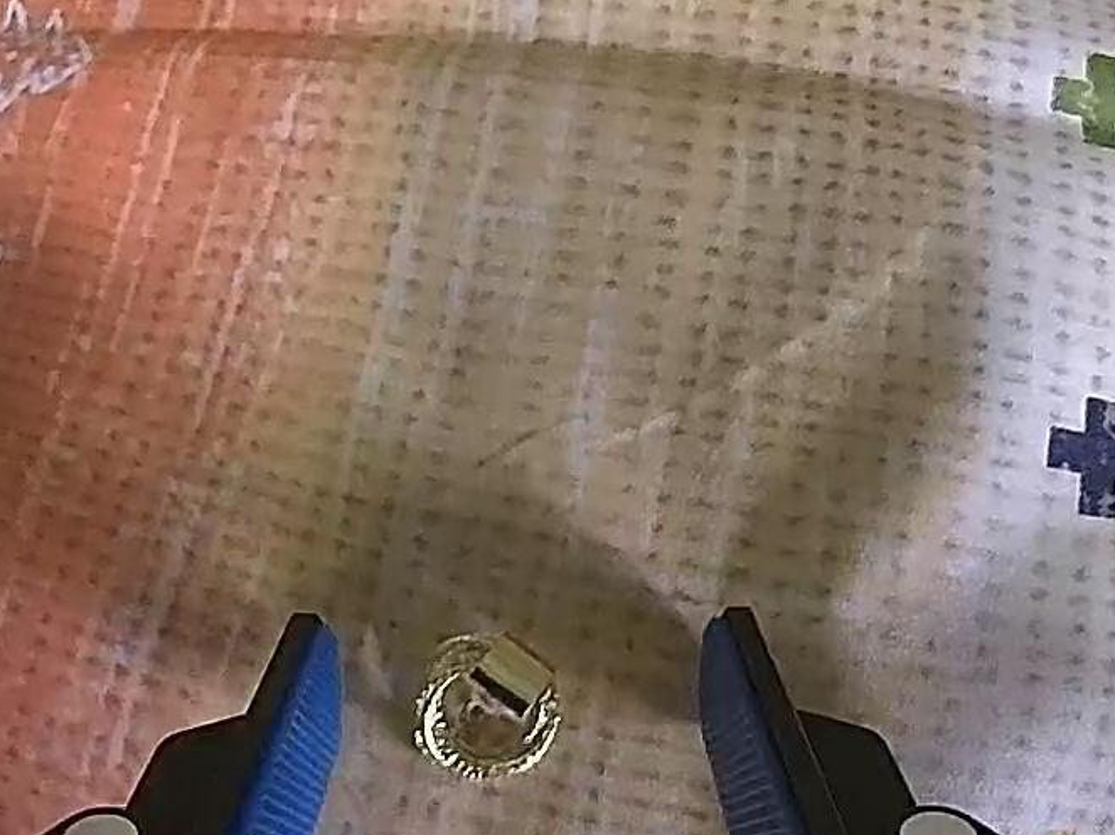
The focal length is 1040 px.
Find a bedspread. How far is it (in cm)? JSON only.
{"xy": [1013, 7], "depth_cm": 14.6}
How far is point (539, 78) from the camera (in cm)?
15.2
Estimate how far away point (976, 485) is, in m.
0.123
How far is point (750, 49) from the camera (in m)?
0.149
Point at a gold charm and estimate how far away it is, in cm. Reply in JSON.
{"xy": [489, 706], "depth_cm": 12.2}
